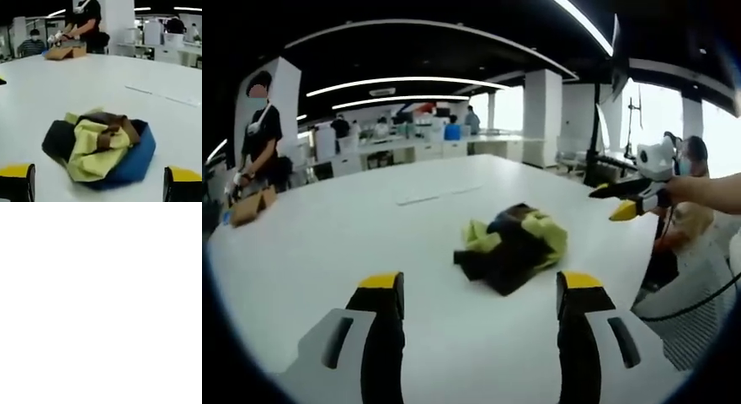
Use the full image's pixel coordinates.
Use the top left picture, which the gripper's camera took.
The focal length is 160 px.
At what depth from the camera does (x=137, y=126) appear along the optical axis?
272 mm

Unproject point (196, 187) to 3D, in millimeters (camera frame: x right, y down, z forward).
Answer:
(54, 50, 67)

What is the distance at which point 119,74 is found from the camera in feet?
2.401

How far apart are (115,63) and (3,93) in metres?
0.688

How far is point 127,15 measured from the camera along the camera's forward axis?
316.8 centimetres

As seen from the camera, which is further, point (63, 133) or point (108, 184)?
point (63, 133)

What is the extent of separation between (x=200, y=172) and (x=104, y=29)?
302.1 centimetres

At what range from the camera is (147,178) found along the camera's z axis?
0.219 m

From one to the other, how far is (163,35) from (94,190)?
2.585 m

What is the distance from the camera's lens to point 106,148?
0.217 m

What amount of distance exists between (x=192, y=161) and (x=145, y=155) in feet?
0.309

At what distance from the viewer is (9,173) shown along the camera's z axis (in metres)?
0.081

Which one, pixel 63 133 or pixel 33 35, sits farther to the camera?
pixel 33 35

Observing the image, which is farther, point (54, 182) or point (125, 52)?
point (125, 52)

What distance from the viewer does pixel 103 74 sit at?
2.490ft

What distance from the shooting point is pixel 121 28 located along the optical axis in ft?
10.060

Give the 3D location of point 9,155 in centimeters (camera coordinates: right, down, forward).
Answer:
(-18.8, 11.6, 26.9)
